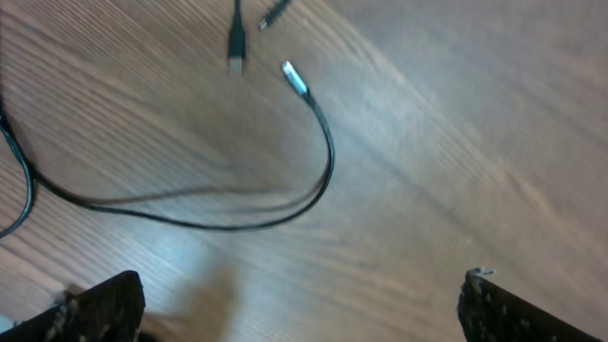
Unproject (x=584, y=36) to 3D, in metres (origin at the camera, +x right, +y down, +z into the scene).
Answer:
(0.265, -0.127, 0.306)

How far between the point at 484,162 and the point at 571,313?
22.4cm

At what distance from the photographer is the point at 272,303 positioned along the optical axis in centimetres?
33.9

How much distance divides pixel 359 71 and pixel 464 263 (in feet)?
0.756

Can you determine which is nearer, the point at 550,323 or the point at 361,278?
the point at 550,323

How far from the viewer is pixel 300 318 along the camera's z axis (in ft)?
1.132

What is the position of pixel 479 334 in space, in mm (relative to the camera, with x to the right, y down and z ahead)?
(46, 43, 84)

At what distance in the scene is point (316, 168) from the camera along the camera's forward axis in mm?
311

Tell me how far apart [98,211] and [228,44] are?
0.195 meters

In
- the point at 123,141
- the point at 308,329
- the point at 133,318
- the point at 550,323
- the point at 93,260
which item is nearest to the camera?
the point at 550,323

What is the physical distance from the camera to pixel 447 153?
12.55 inches

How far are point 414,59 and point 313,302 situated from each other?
0.856 feet

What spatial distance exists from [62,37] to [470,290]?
33.7cm

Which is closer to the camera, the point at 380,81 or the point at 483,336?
the point at 483,336

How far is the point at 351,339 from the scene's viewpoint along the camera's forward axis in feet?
1.168

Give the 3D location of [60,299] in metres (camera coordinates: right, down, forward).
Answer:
(-0.241, 0.127, 0.318)

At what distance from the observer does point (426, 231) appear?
0.335 m

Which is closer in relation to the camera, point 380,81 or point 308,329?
point 380,81

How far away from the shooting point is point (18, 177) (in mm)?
291

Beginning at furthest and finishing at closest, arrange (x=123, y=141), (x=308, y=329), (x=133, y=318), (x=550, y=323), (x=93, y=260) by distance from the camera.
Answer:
(x=308, y=329) > (x=93, y=260) > (x=123, y=141) > (x=133, y=318) > (x=550, y=323)

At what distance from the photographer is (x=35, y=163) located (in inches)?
11.39

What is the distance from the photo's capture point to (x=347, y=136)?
307mm

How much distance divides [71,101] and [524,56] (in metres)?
0.412
